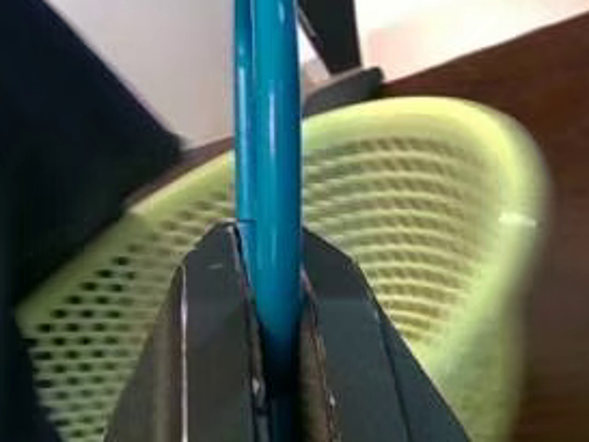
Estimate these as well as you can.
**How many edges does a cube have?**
A cube has twelve edges.

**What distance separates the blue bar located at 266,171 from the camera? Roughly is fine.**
~8 centimetres

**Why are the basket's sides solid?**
They aren't solid; the basket's sides are full of small holes.

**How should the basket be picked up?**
Grip it by its rim and keep it level so nothing inside falls out.

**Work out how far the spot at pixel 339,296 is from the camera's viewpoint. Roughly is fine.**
~9 centimetres

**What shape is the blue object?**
Long, thin and rounded

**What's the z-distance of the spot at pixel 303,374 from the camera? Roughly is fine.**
~8 centimetres

